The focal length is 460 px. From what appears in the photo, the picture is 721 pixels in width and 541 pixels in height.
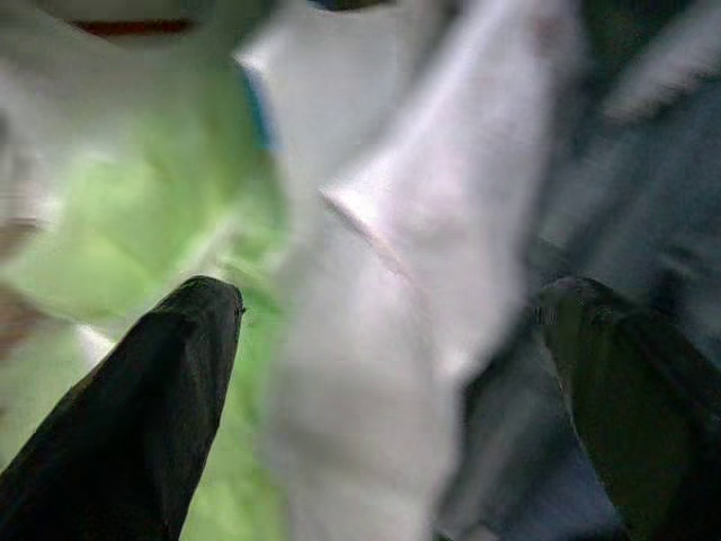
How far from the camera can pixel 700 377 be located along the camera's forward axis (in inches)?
2.48

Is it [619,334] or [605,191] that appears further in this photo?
[605,191]

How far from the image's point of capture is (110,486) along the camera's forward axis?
0.056 metres

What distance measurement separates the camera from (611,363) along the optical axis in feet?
0.246

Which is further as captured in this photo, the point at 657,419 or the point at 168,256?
the point at 168,256

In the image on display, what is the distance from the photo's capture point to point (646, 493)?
0.228 feet

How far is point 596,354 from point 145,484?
7.4 cm

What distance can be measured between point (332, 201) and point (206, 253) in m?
0.194

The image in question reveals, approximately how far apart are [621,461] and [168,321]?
77mm

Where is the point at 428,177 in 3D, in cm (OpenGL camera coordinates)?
(2.8, 3.8, -19.0)

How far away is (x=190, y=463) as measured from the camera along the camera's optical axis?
0.076m

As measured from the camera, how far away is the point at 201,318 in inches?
3.03

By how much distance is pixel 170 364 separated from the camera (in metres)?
0.066

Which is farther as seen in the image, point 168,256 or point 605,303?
point 168,256

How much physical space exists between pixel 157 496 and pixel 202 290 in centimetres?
3.6

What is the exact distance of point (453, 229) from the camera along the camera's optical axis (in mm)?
206

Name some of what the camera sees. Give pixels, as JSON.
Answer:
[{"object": "white garment", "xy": [372, 339]}]

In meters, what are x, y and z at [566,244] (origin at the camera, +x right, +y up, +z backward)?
(0.147, 0.018, -0.326)
